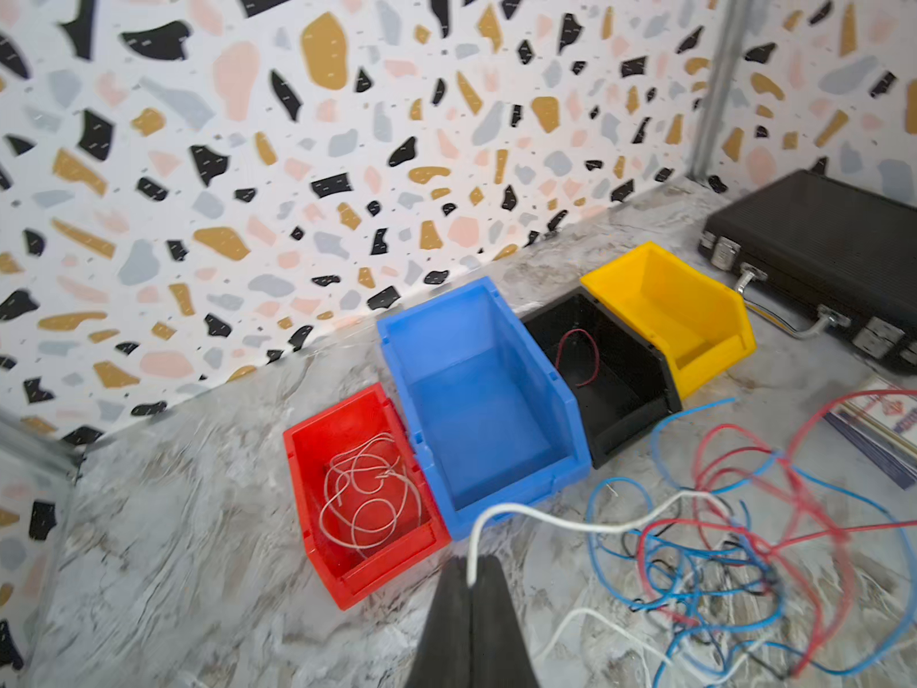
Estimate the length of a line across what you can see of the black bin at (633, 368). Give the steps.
True size ≈ 18.1 cm
Edges: (569, 292), (640, 434)
Size in the image = √((640 - 569)² + (434 - 292)²) = 159 px
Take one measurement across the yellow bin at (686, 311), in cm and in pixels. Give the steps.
True size ≈ 18.0 cm
Edges: (629, 252), (728, 367)
Size in the image = √((728 - 629)² + (367 - 252)²) = 152 px
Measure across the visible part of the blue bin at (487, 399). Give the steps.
True size ≈ 15.5 cm
Edges: (409, 435), (556, 371)
Size in the image = √((556 - 409)² + (435 - 371)²) = 160 px
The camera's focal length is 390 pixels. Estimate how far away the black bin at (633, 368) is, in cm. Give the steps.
Depth = focal length × true size / size in the image = 390 × 18.1 / 159 = 44.4 cm
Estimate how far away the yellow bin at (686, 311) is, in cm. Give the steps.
Depth = focal length × true size / size in the image = 390 × 18.0 / 152 = 46.2 cm
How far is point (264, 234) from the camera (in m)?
0.513
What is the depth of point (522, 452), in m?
0.452
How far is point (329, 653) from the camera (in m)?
0.362
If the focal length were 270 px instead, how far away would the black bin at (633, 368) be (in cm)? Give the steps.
Depth = focal length × true size / size in the image = 270 × 18.1 / 159 = 30.7 cm
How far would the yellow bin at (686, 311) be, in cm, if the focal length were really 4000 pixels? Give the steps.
Depth = focal length × true size / size in the image = 4000 × 18.0 / 152 = 473.7 cm
